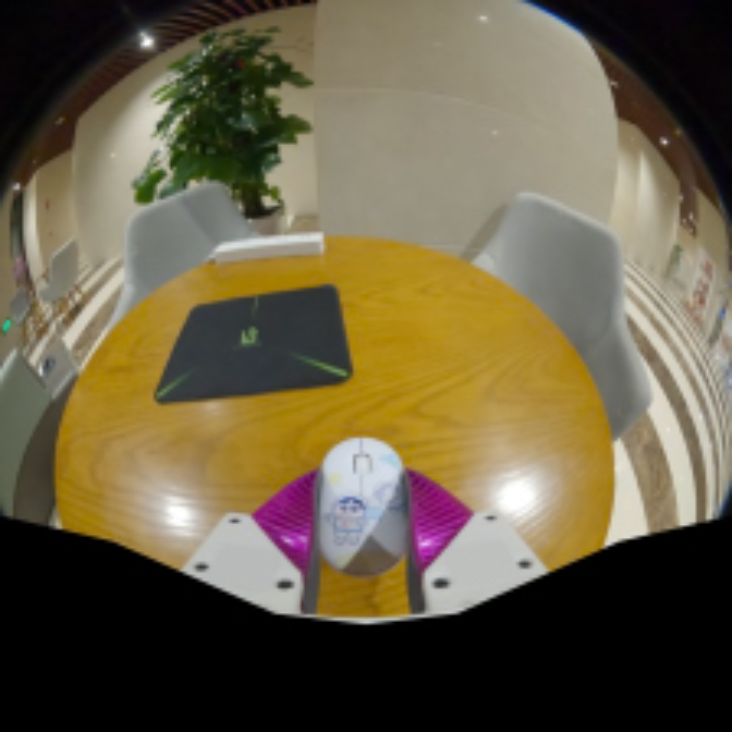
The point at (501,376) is 0.0 centimeters above the tabletop.
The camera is 23.2 centimeters above the tabletop.
